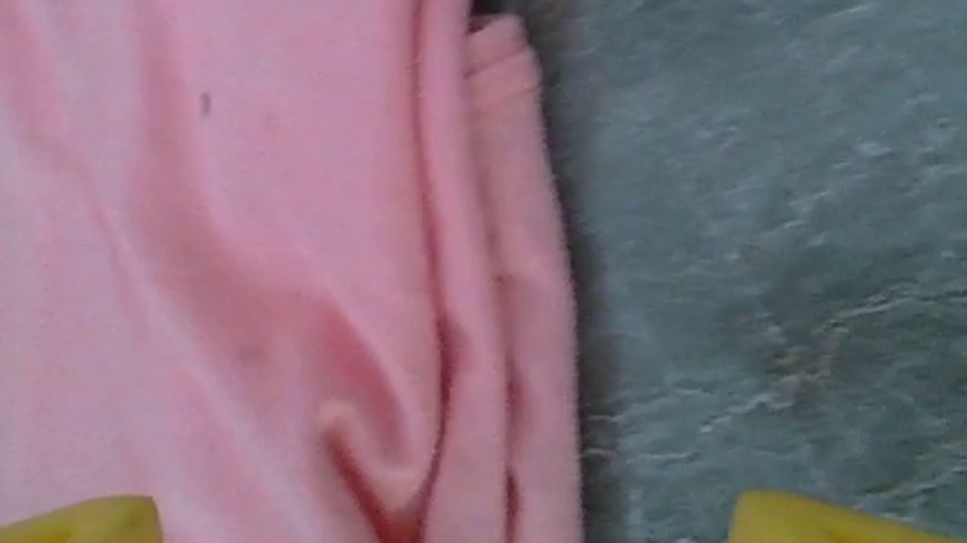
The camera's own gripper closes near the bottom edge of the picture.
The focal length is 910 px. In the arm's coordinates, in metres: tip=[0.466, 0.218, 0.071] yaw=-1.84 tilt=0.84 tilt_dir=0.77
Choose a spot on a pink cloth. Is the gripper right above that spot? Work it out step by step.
Pink cloth: at (212, 226)
Where the gripper would land: (678, 426)
Gap right in the picture ≈ -0.081 m
Gap up in the picture ≈ 0.024 m
Picture right, in the arm's axes = (cos(yaw), sin(yaw)) = (cos(-1.84), sin(-1.84)) = (-0.266, -0.964)
Picture up, in the arm's axes = (-sin(yaw), cos(yaw)) = (0.964, -0.266)
Move = gap right × picture right + gap up × picture up = -0.081 × (-0.266, -0.964) + 0.024 × (0.964, -0.266) = (0.045, 0.072) m
New position = tip + move = (0.466, 0.218) + (0.045, 0.072) = (0.511, 0.290) m
Length of the move = √(0.045² + 0.072²) = 0.085 m
Lined up (within 0.02 m)? 0.085 ≥ 0.02, so no
